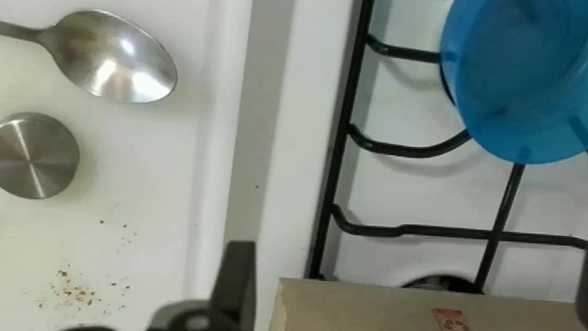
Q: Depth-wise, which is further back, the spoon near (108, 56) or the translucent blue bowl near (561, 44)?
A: the translucent blue bowl
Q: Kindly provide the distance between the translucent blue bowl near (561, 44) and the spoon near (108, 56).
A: 252 mm
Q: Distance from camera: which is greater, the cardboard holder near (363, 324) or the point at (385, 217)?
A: the point at (385, 217)
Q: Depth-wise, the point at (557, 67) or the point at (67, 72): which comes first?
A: the point at (67, 72)
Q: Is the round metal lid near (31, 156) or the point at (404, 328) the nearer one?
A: the round metal lid near (31, 156)
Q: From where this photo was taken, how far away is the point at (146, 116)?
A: 322 mm
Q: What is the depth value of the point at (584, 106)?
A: 349 mm
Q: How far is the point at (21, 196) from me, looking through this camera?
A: 314 mm
